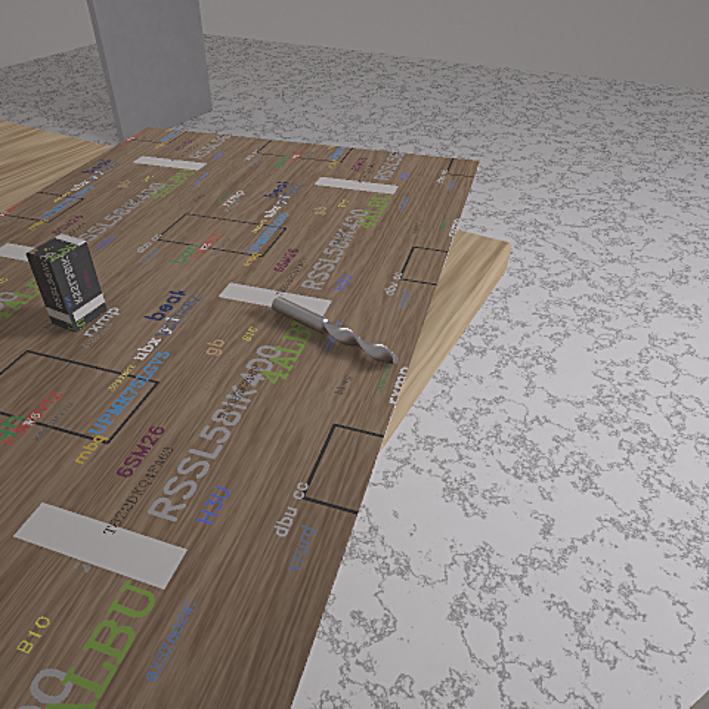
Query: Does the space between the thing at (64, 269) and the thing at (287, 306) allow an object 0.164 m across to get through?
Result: Nope
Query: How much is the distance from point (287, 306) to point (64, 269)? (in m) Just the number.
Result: 0.135
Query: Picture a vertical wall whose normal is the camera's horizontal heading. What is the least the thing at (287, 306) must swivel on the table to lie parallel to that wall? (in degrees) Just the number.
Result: 37
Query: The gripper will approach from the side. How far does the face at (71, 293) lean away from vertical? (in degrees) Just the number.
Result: 0
